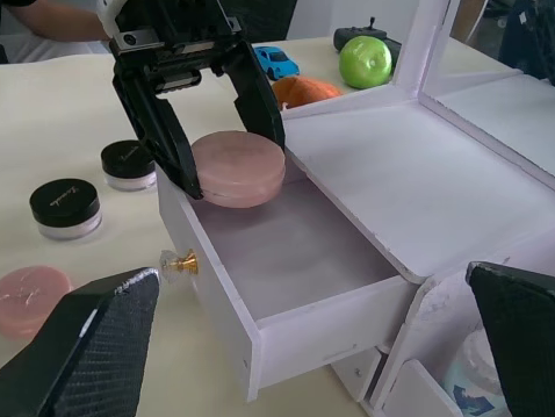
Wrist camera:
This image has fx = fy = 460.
### To grasp the compact at <65, 205>, what opening width is needed? (Unit: centimeters)
5.0 cm

### Work out how far the compact at <65, 205> is from the camera's viewpoint. (Unit: centimeters)
36.6 cm

